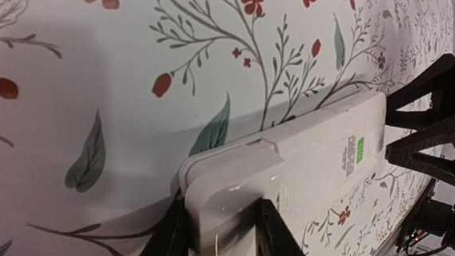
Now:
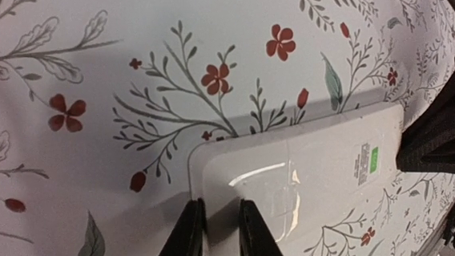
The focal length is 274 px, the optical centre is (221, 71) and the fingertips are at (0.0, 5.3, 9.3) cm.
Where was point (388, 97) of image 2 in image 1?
[376, 78]
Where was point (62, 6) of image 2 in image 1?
out of view
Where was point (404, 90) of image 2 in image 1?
[389, 78]
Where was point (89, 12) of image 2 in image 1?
out of view
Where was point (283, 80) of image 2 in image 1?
[303, 24]
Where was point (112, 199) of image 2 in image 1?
[129, 100]
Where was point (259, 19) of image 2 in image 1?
out of view
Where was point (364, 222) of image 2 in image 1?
[344, 199]
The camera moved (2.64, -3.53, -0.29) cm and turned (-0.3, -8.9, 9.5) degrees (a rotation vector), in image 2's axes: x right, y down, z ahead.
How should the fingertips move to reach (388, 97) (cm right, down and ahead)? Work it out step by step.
Match in image 1: (376, 78)
Lens distortion: too large to triangulate
Estimated depth ≈ 16.4 cm
Right of the camera ≈ 11.6 cm
Down from the camera ≈ 1.8 cm
From the fingertips = (right, down, depth) - fingertips = (11.6, 1.8, 16.4) - (0.0, 5.3, 9.3) = (11.6, -3.5, 7.1) cm
Between the fingers? no
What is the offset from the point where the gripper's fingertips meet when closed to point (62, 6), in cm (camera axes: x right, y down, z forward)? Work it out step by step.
Match in image 1: out of view, so can't triangulate
Estimated depth ≈ 8.2 cm
Right of the camera ≈ -5.5 cm
Down from the camera ≈ -2.3 cm
From the fingertips = (right, down, depth) - fingertips = (-5.5, -2.3, 8.2) - (0.0, 5.3, 9.3) = (-5.5, -7.6, -1.1) cm
Between the fingers? no
